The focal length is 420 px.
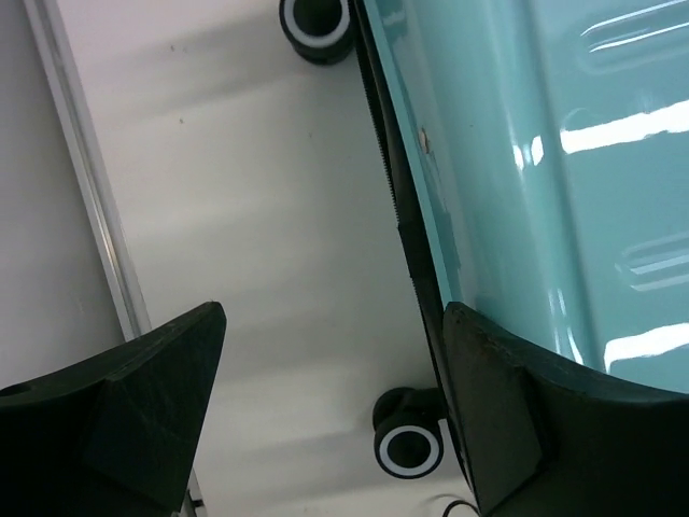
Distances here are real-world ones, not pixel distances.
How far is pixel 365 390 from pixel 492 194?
0.28 m

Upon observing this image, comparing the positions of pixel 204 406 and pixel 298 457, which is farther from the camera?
pixel 298 457

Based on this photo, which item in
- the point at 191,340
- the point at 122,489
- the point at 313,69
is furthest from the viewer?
the point at 313,69

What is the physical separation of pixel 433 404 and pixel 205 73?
1.077 feet

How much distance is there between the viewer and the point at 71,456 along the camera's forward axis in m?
0.07

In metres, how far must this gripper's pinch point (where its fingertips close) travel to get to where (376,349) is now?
0.22

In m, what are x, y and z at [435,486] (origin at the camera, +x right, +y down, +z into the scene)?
(0.079, 0.199, 0.375)

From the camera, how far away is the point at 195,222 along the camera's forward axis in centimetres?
35.5

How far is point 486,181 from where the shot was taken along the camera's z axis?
0.386ft

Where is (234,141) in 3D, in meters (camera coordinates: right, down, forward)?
(-0.092, -0.100, 0.342)

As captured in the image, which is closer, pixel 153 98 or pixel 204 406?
pixel 204 406

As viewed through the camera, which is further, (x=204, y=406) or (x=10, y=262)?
(x=10, y=262)

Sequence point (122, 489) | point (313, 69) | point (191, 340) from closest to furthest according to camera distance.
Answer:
1. point (122, 489)
2. point (191, 340)
3. point (313, 69)

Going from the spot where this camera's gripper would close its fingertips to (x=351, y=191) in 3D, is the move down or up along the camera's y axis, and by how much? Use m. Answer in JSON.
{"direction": "up", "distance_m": 0.076}

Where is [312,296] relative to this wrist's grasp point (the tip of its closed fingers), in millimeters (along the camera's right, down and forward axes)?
(-23, 11, 208)

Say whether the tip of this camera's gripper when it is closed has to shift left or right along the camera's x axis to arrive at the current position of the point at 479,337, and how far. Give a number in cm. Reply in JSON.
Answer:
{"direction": "right", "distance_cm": 4.0}

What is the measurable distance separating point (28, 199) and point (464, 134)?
0.42 m

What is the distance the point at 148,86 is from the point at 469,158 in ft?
1.05

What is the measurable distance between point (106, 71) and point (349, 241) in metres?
0.24

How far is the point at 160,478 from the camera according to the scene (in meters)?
0.10

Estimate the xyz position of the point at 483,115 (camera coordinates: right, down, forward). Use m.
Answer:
(0.037, -0.041, 0.115)

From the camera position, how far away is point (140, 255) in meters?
0.36

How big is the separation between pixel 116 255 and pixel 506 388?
37.5 cm

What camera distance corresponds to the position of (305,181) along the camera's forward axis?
0.34 m

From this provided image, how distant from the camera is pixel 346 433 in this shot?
0.37 m

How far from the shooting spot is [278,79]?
0.33 meters

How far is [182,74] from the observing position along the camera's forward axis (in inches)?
13.27
